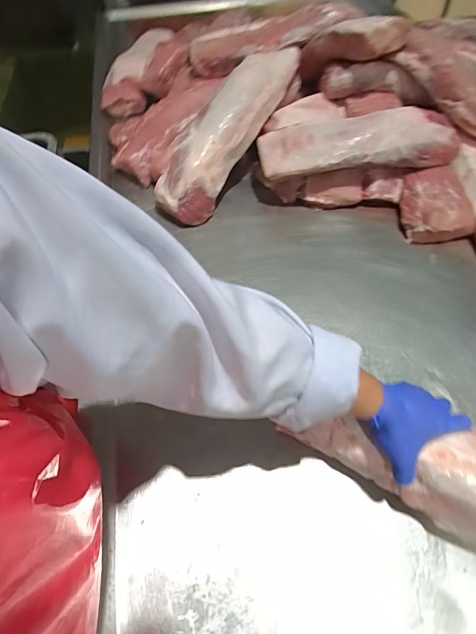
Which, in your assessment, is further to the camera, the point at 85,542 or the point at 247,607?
the point at 247,607

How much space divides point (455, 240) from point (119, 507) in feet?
2.565

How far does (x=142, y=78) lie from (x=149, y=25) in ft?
1.761

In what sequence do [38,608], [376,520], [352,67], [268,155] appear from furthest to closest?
[352,67] > [268,155] > [376,520] > [38,608]

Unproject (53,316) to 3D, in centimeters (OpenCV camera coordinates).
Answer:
(-10.0, -0.1, 20.2)

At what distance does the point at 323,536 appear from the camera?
0.485m

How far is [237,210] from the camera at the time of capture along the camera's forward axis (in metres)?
0.844

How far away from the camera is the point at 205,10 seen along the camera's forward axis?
150.3 cm

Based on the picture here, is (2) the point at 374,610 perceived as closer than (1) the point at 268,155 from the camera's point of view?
Yes

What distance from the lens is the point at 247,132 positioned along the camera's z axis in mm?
798

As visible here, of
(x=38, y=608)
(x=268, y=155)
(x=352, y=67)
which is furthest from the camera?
(x=352, y=67)

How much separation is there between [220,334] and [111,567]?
36.3cm

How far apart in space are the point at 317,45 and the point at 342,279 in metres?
0.583

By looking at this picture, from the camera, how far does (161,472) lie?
1.723 feet

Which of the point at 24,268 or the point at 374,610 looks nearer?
the point at 24,268

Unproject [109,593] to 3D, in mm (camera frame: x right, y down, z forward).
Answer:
(-152, 327, 442)

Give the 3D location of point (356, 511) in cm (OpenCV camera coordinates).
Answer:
(15.8, 25.9, 49.8)

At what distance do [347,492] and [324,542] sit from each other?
70 mm

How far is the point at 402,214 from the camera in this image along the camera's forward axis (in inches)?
31.54

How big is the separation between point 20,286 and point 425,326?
646 millimetres

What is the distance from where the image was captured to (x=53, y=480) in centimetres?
27.0

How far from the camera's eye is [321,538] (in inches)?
19.07

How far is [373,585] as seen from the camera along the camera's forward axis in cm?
45.0
